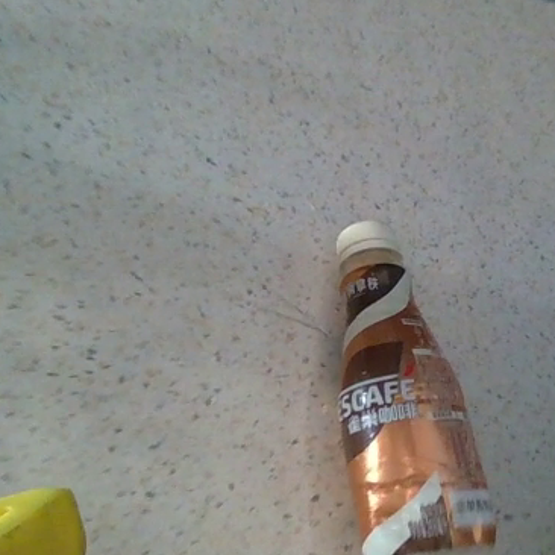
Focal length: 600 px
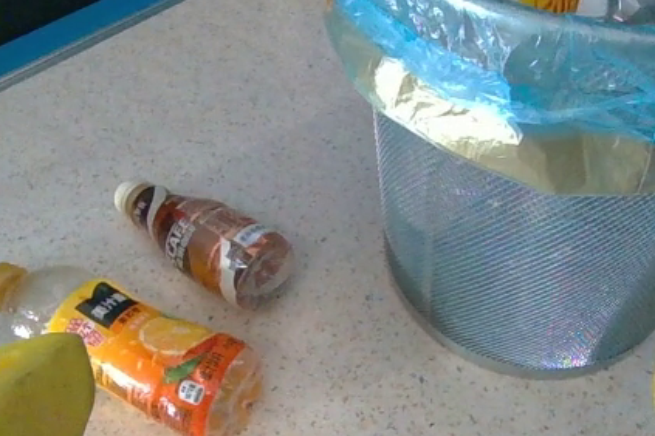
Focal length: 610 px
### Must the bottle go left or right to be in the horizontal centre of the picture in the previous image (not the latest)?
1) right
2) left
2

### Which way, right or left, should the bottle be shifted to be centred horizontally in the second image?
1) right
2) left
1

